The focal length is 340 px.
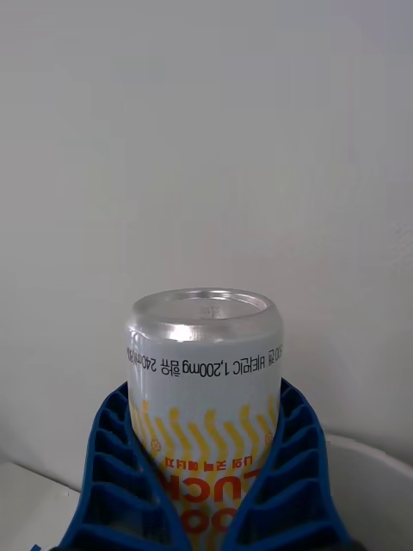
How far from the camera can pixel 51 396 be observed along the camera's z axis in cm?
39.5

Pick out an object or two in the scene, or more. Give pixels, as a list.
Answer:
- can (206, 379)

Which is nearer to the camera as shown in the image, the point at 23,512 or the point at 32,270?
the point at 32,270

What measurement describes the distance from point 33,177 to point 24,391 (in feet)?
0.977

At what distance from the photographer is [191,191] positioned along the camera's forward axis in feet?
0.650

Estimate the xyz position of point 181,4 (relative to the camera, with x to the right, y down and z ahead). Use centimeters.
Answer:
(-1.2, -13.1, 16.1)

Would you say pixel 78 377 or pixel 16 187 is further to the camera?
pixel 78 377

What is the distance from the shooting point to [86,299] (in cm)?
28.2

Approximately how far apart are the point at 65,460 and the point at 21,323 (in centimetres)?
25.9

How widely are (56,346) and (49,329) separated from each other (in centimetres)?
2.1

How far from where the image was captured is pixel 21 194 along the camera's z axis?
264 mm

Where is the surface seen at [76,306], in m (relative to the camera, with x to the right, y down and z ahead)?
(-0.112, 0.026, 0.292)

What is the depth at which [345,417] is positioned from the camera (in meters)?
0.214

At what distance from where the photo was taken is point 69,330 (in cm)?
31.3

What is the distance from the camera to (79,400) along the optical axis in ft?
1.205

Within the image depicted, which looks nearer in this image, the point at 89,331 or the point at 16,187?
the point at 16,187

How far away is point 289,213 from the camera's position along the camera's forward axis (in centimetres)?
17.7

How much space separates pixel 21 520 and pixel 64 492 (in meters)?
0.074
